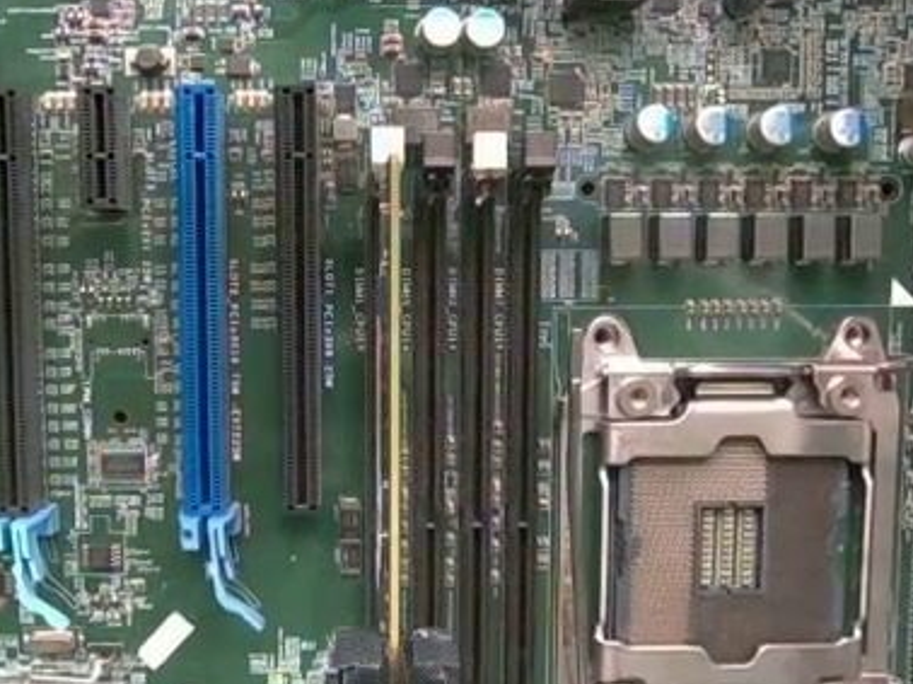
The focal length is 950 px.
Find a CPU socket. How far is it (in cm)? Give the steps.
Position in the image: (730, 535)
Opposite edges: (566, 537), (894, 540)
Size in pixels = sqrt((894 - 566)^2 + (540 - 537)^2) = 328 px
Real size ≈ 7.5 cm
Depth = focal length * real size / size in pixels = 950 * 7.5 / 328 = 21.7 cm
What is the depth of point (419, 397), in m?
0.209
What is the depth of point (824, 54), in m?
0.206
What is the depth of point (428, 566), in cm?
21.1
